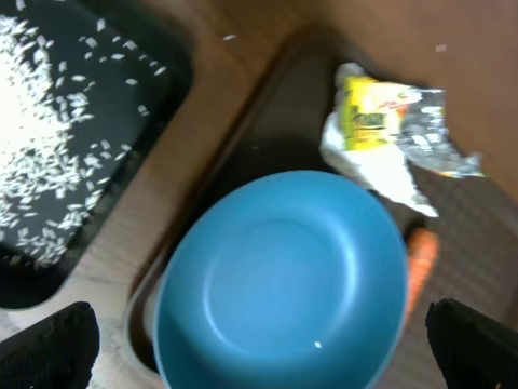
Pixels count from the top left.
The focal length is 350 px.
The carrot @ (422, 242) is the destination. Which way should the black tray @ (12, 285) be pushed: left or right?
Right.
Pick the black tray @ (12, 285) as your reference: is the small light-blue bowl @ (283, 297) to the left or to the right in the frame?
Right.
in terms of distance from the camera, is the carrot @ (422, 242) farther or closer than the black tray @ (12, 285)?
Farther.
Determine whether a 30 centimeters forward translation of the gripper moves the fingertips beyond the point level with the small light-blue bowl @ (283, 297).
Yes.
